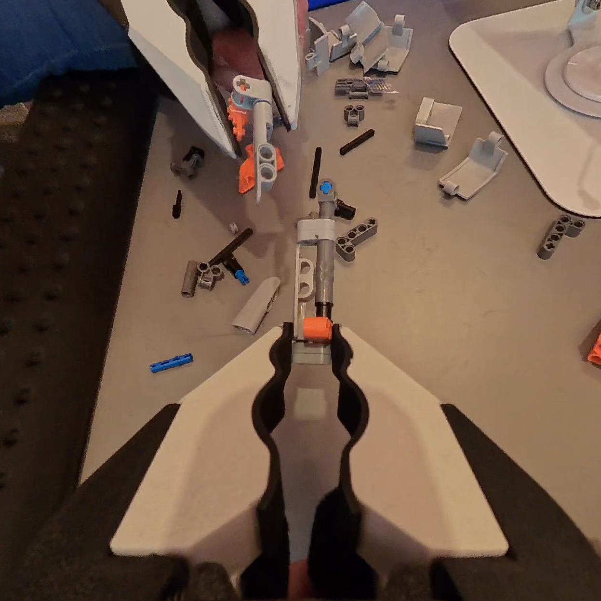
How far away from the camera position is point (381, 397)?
0.093m

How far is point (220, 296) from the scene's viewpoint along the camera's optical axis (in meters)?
0.249

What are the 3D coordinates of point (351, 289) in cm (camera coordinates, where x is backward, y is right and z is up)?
(-24.0, 3.1, 0.5)

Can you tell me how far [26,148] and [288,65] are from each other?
0.809 feet

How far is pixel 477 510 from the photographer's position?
6.3 cm

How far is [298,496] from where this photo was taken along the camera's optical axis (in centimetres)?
17.7

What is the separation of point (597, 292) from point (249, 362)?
0.215 meters

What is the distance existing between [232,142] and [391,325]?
0.123 meters

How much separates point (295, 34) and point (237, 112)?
37 millimetres

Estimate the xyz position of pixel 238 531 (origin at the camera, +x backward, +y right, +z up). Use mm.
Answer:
(-61, -11, -40)

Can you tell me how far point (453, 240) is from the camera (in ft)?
0.825

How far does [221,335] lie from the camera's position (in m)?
0.233

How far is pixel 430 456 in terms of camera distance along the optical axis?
7.5cm

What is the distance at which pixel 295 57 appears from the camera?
0.557 ft
